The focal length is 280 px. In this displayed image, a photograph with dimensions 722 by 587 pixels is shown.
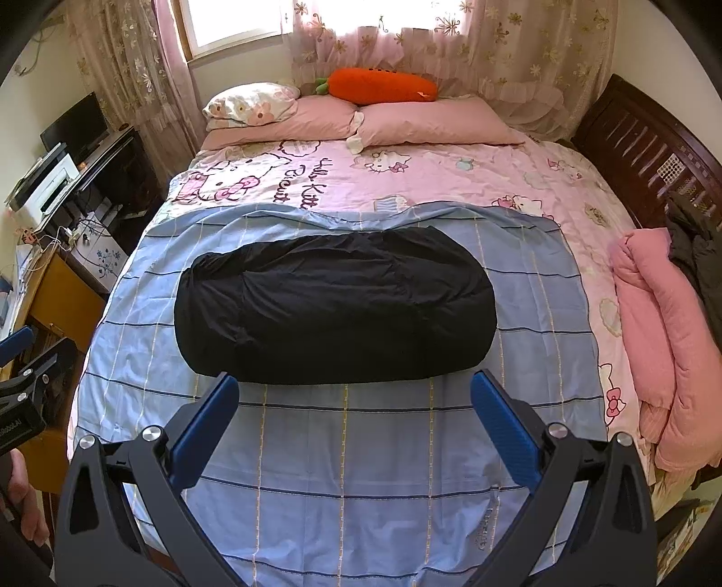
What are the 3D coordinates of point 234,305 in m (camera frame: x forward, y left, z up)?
(0.441, 0.206, -0.022)

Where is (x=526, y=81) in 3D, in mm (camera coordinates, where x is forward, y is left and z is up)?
(865, -833, 1030)

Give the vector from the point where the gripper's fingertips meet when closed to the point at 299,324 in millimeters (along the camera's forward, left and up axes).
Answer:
(284, 87, -12)

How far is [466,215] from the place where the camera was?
69.0cm

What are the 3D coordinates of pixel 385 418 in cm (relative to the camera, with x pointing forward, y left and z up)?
(44.9, -5.0, -21.9)

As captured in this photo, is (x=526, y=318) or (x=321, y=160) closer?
(x=526, y=318)

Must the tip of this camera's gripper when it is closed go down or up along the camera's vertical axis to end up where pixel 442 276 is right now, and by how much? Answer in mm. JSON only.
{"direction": "up", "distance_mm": 64}

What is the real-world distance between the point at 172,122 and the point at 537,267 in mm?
1752

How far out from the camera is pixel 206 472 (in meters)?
0.389

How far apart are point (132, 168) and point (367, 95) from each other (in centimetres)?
147.5

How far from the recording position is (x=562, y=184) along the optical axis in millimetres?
792

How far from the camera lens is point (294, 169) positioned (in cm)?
85.8

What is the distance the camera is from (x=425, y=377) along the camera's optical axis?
451 mm

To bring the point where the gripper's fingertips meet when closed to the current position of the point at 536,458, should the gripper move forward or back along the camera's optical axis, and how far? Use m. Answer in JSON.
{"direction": "back", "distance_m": 0.071}

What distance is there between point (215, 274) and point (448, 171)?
2.512 feet

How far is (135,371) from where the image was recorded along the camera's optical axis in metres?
0.486

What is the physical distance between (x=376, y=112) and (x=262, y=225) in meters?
0.645

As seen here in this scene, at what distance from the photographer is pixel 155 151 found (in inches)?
47.56

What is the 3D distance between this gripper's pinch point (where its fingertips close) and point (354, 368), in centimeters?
30.9

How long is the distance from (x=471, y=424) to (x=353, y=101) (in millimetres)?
1248

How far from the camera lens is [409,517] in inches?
13.69

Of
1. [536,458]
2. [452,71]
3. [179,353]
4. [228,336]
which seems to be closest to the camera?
[536,458]

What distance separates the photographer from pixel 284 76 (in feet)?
3.390

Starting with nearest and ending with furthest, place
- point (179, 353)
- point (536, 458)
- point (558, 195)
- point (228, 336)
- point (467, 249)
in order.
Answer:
point (536, 458), point (228, 336), point (179, 353), point (467, 249), point (558, 195)

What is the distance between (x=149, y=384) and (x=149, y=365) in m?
0.047

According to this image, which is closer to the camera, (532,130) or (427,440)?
(427,440)

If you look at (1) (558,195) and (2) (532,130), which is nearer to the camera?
(1) (558,195)
